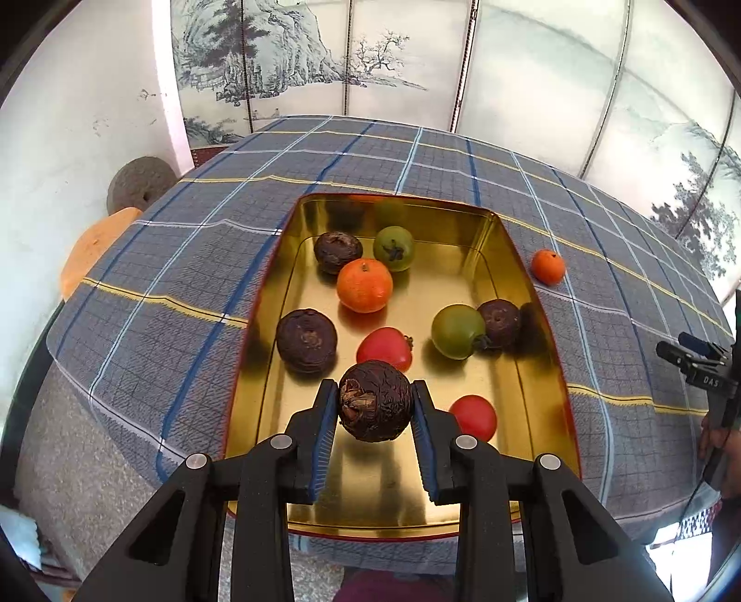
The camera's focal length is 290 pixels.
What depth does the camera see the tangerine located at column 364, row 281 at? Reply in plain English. Estimated at 0.19 m.
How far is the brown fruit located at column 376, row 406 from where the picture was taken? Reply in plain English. Somewhere near 0.10 m.
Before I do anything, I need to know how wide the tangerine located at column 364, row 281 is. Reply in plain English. 0.04 m
